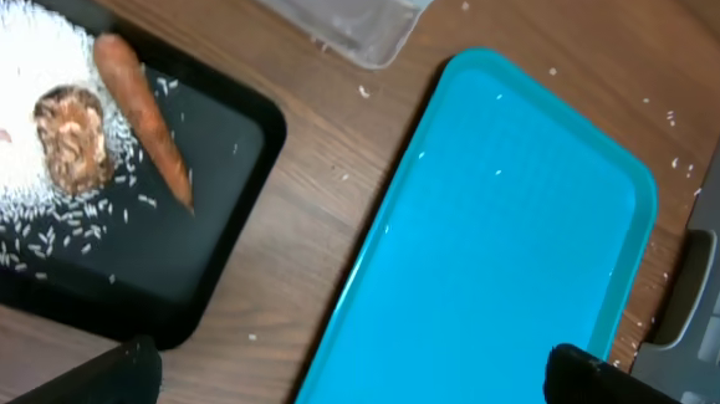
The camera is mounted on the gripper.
end effector to the carrot at x=117, y=60 axial: 8.2 inches
the carrot at x=117, y=60 alignment move from the gripper axis: 6.1 inches to the left, 1.9 inches up
end effector to the black tray at x=163, y=252 axial: 7.1 inches
sideways move to the black tray at x=163, y=252: 5.5 inches to the left
